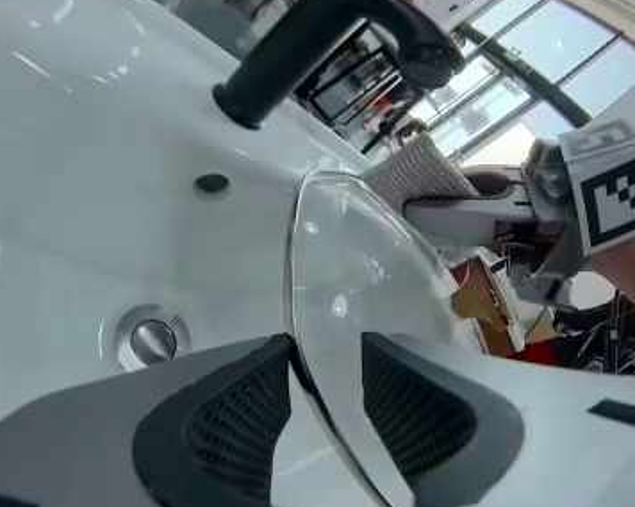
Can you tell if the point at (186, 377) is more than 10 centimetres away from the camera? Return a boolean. false
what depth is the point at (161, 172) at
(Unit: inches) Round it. 5 inches
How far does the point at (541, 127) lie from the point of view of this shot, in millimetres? 2750 millimetres
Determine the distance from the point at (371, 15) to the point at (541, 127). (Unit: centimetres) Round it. 432 centimetres
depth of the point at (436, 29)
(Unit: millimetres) 81 millimetres
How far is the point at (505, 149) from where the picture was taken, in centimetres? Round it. 308 centimetres
